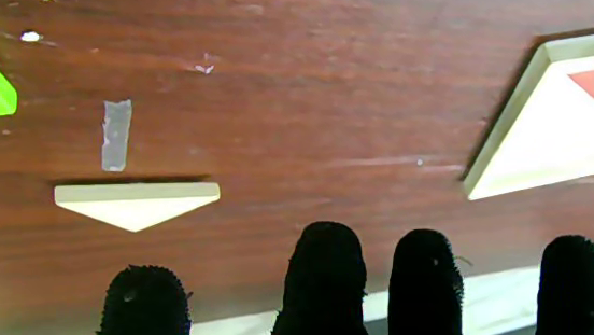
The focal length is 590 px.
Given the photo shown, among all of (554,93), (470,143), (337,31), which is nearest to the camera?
(337,31)

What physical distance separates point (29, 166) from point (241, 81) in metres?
0.10

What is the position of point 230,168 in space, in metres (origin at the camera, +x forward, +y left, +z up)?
(0.302, 0.030, -0.001)

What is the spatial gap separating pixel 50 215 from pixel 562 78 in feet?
0.82

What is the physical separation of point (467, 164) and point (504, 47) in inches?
5.06

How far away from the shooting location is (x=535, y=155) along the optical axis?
1.100ft

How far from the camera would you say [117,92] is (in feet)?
0.75

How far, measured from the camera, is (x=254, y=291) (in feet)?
1.76

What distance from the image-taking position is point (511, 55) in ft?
0.82

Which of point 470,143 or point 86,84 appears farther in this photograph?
point 470,143

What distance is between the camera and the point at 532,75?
0.26 metres

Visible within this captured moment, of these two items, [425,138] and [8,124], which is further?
[425,138]

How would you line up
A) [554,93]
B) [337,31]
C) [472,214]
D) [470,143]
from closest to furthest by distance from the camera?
[337,31], [554,93], [470,143], [472,214]

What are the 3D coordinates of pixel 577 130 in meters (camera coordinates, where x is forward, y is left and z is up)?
(0.314, -0.160, 0.021)

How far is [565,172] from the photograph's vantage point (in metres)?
0.37

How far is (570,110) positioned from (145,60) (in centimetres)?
20.3

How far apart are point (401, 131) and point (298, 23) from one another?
0.11 m

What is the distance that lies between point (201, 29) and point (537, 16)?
129 mm

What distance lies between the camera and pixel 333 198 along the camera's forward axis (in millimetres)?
368

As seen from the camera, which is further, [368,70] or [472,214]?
[472,214]

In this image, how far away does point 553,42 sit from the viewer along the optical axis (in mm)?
244

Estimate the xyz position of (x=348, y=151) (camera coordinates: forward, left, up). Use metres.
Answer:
(0.309, -0.028, 0.008)

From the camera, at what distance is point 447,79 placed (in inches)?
10.15
